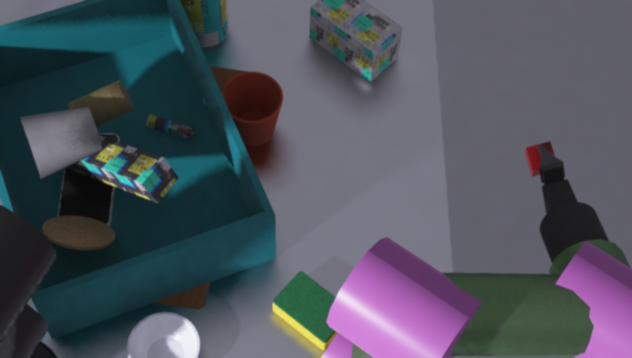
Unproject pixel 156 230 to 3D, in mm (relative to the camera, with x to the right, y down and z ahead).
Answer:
(-209, 67, 1417)

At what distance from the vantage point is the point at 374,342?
1.039m

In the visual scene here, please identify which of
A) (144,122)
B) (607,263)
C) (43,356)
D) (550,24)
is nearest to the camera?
(607,263)

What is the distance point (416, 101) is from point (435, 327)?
0.576m

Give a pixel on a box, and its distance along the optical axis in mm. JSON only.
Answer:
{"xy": [355, 35], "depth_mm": 1497}

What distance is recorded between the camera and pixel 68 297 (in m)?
1.265

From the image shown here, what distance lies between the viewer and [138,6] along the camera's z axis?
4.897 feet

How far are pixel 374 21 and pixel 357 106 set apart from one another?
12.1 centimetres

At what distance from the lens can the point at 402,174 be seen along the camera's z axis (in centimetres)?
147.1

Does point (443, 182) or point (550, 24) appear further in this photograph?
point (550, 24)

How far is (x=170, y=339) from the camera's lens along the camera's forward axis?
1.341 meters

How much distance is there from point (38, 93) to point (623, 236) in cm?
141.0

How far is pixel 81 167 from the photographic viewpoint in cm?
140.4

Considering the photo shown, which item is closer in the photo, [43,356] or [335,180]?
[43,356]

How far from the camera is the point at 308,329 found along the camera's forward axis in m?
1.323

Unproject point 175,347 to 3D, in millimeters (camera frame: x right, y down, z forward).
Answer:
(-174, 208, 1336)

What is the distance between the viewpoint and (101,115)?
1390 millimetres

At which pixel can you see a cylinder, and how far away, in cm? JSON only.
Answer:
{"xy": [106, 103], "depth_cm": 138.5}

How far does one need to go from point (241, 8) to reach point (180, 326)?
20.34 inches
